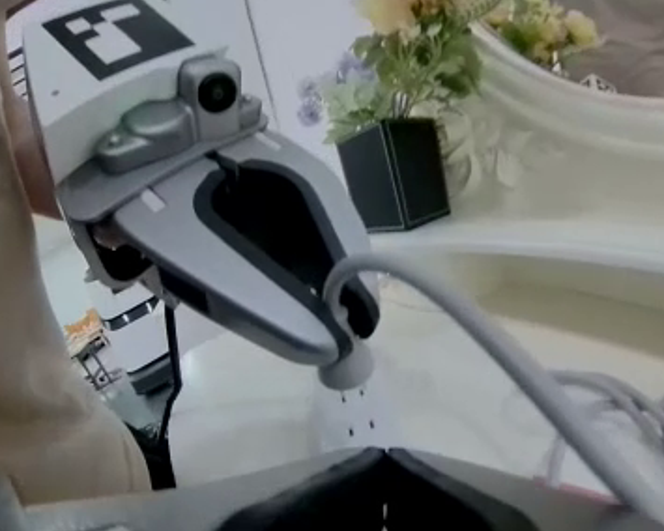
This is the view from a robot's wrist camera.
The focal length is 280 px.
Which is the more distant of the spot at (601,354) and the spot at (345,374)?

spot at (601,354)

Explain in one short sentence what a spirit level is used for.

A spirit level is used to check whether a surface is perfectly horizontal or vertical.

Between the spot at (418,144) and the plug at (343,373), what's closest to the camera?

plug at (343,373)

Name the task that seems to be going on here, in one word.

Plugging

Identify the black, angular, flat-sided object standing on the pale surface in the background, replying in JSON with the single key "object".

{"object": "flower pot"}

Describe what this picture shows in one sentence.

A grey and white gripper with a camera and a black-and-white marker on top holds a plug with a grey cord over a white power strip, with a potted flower arrangement on a pale surface behind it.

Less than 0.2m between the lens and the spot at (427,341)?

no

